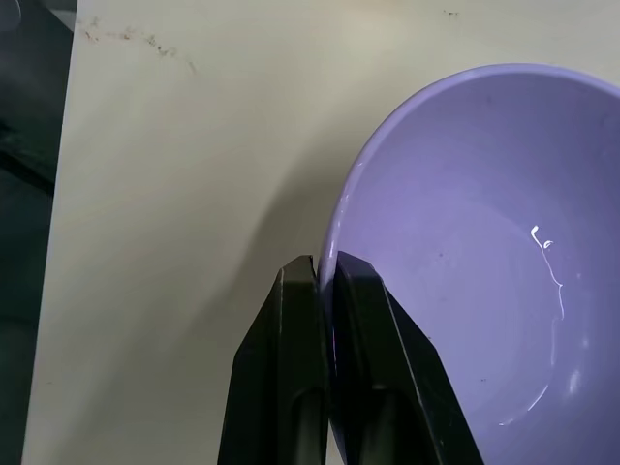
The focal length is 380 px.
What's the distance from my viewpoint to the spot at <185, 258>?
Around 143 millimeters.

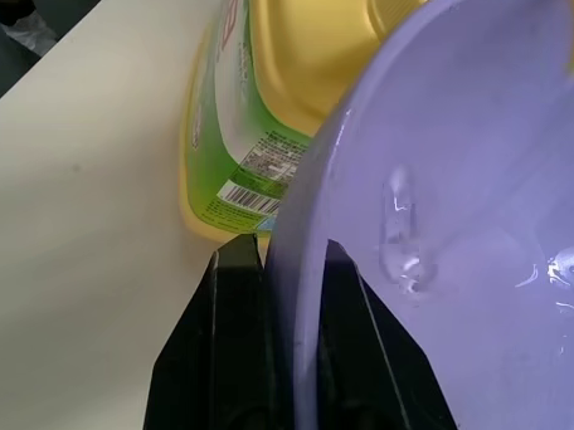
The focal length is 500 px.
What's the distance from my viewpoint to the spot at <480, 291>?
Around 145 millimeters.

